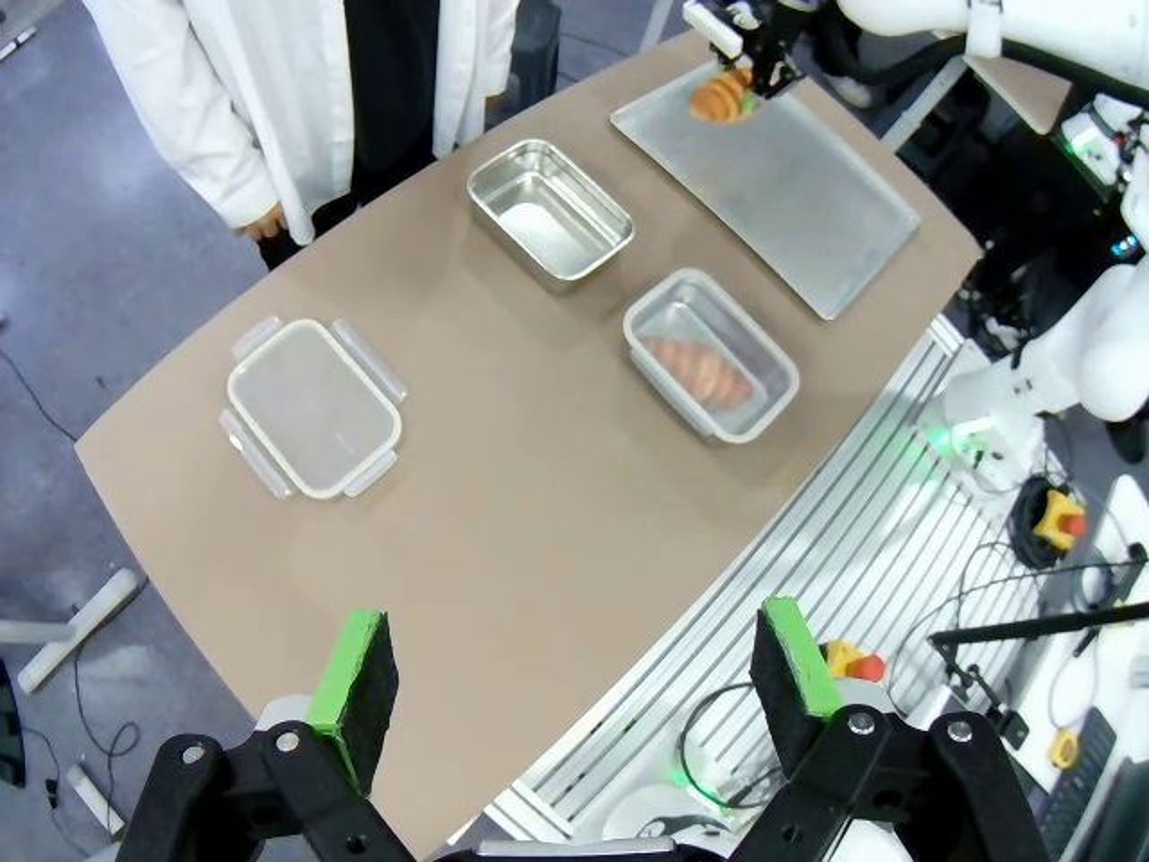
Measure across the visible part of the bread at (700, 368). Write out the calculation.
True span ≈ 10.9 cm
Opposite edges: (672, 340), (739, 407)
Span in the image = √((739 − 672)² + (407 − 340)²) = 95 px
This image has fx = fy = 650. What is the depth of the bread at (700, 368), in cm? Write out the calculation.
Depth = focal length × true span ÷ span in the image = 650 × 10.9 ÷ 95 = 74.6 cm
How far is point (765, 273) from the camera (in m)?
0.803
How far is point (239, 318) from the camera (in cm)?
66.9
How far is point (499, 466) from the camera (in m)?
0.675
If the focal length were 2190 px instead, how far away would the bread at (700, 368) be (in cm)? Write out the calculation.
Depth = focal length × true span ÷ span in the image = 2190 × 10.9 ÷ 95 = 251.3 cm
